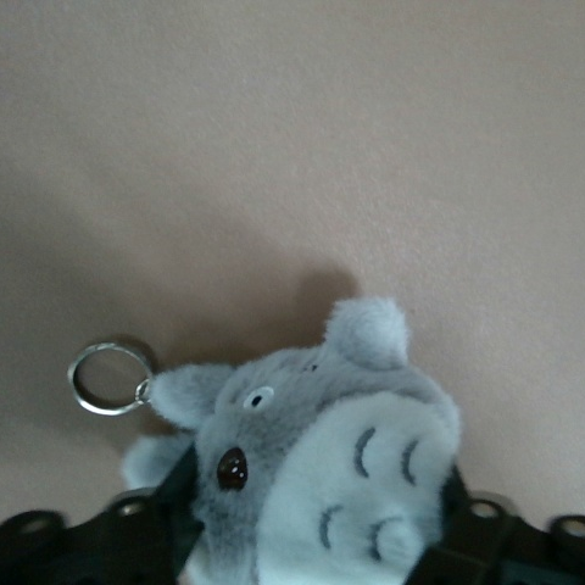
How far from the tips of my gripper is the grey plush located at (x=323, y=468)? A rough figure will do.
5 centimetres, roughly.

